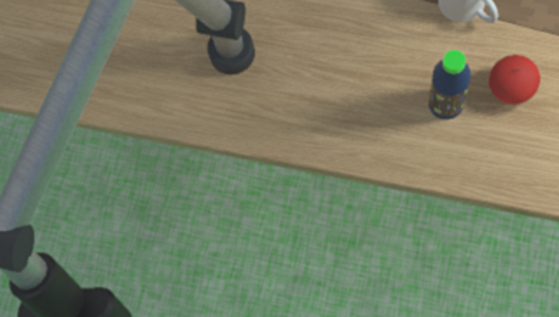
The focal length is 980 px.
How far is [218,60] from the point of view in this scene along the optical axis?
1.535 metres

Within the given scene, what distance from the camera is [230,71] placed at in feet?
5.069

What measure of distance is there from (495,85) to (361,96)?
0.201m

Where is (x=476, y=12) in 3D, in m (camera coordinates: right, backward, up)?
(0.301, -1.530, 0.223)

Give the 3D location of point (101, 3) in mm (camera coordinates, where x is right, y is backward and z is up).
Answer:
(-189, -1032, 164)

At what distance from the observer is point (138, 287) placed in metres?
2.146

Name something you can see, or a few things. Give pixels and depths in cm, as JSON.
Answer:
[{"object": "bottle", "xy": [449, 85], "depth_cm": 139.4}]

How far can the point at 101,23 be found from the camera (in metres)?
1.034

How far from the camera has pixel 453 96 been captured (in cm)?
142.1

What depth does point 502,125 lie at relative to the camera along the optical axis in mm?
1496

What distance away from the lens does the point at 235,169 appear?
7.265 feet

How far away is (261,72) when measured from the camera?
156.0 cm
